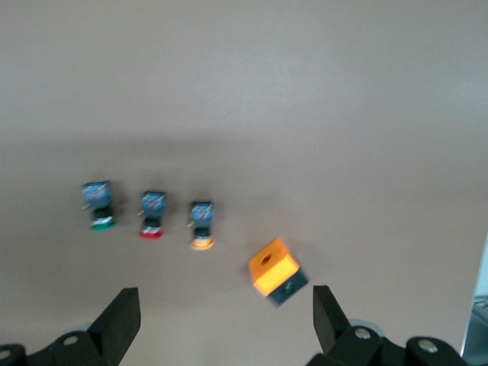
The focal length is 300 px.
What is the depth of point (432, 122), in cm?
52.7
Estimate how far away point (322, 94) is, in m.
0.496
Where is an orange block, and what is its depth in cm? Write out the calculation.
Pixel: (273, 264)
Edge pixels: (252, 283), (289, 252)
Size in the image = sqrt((289 - 252)**2 + (283 - 252)**2) = 48 px
Actual size ~ 8.0 cm
Distance from the camera = focal length * actual size / size in the image = 300 * 8.0 / 48 = 50.0 cm
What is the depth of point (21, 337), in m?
0.547
